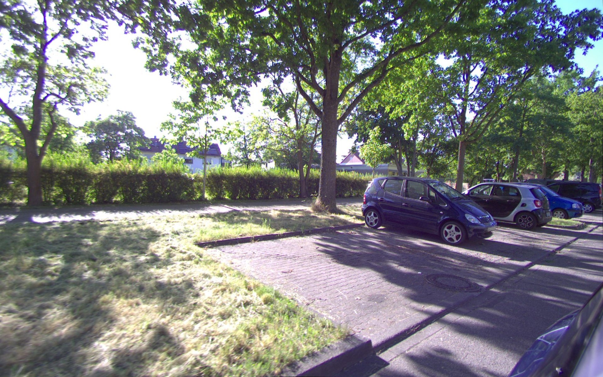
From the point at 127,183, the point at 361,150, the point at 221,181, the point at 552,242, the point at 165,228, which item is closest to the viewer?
the point at 165,228

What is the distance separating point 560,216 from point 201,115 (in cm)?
1731

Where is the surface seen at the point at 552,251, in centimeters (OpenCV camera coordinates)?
(590, 148, 721)

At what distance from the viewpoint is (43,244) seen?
5.62 m

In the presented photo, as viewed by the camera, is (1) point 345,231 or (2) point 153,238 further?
(1) point 345,231

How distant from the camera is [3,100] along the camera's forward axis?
1197 cm

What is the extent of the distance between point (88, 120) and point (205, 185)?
37136 millimetres

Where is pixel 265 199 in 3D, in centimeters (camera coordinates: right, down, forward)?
(-195, 88, 1890)

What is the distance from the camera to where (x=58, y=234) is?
6.65 meters

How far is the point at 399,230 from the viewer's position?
9.24 meters

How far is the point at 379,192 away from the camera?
368 inches

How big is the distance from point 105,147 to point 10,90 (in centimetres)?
3195

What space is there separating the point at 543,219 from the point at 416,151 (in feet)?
76.1

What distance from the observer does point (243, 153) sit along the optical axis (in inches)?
2354

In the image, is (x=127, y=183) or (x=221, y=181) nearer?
(x=127, y=183)

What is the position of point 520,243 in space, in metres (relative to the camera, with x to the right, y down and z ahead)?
(5.72, 1.44, 8.00)

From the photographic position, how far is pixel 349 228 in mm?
9169

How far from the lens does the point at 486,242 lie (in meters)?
7.87

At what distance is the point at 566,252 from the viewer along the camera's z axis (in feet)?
23.8

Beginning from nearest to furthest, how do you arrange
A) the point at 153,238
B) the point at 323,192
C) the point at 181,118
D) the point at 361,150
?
the point at 153,238 < the point at 323,192 < the point at 181,118 < the point at 361,150

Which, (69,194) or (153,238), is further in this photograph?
(69,194)

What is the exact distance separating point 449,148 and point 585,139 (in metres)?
12.6

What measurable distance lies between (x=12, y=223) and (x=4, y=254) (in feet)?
15.1
